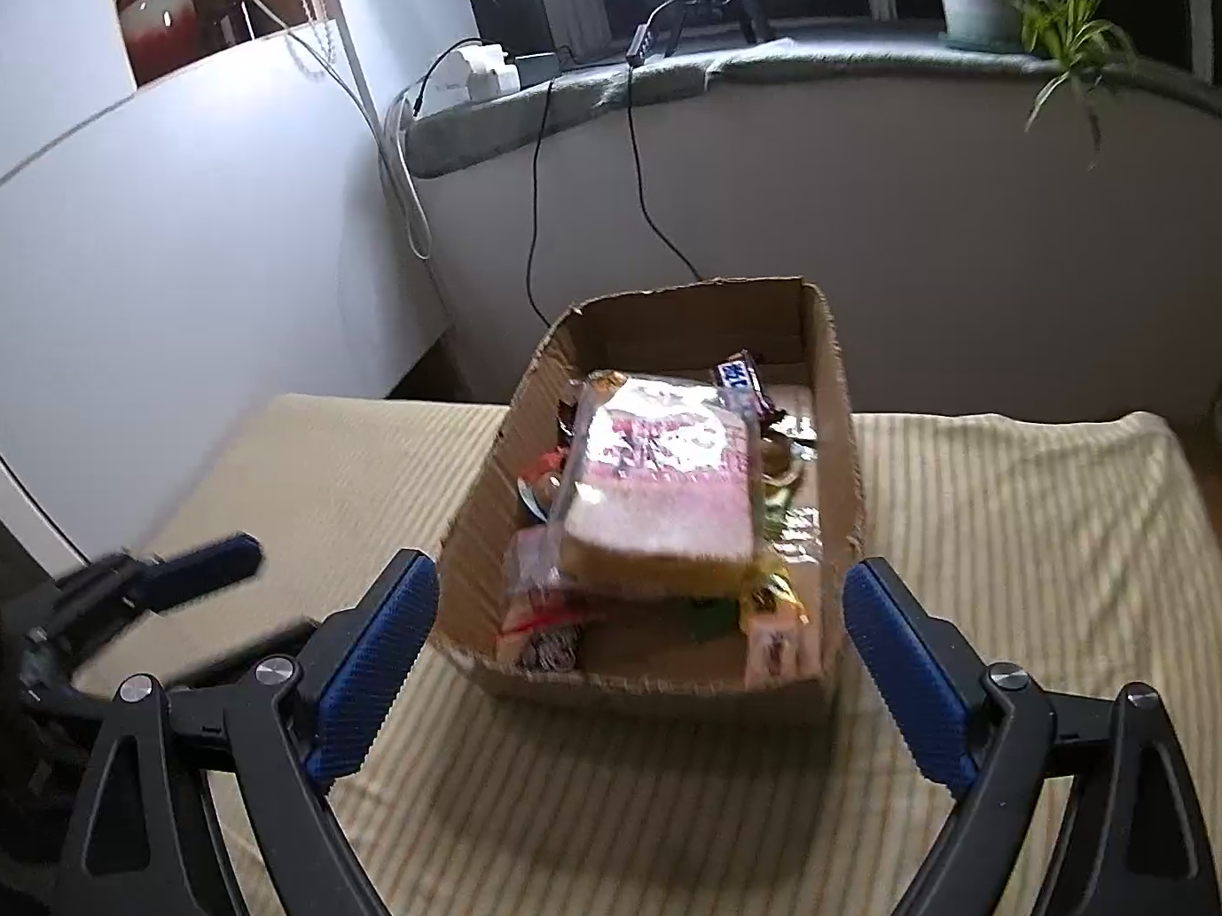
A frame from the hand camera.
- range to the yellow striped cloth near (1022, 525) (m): 0.228
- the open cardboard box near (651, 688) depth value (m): 0.167
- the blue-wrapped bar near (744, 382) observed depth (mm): 305
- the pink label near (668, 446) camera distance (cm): 24.5
